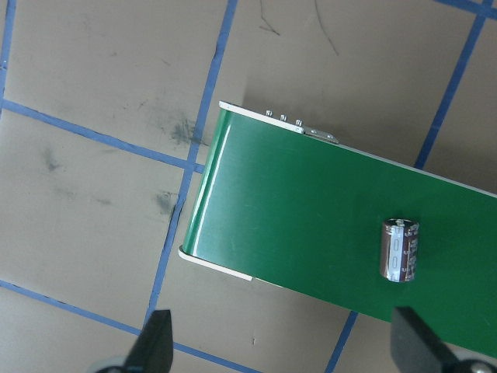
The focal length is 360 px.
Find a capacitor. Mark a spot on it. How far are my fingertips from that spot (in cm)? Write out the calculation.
Where the fingertips would meet: pixel (278, 316), depth ≈ 16.0 cm
Capacitor: pixel (399, 235), depth ≈ 32.1 cm
Forward = object depth - fingertip depth = 32.1 - 16.0 = 16.1 cm
Right of the fingertips ≈ 12.0 cm
Down from the fingertips ≈ -1.4 cm
Distance = √(forward² + right² + down²) = √(16.1² + 12.0² + (-1.4)²) = 20.1 cm
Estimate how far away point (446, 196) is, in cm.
32.5
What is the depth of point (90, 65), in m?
0.406
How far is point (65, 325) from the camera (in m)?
0.487
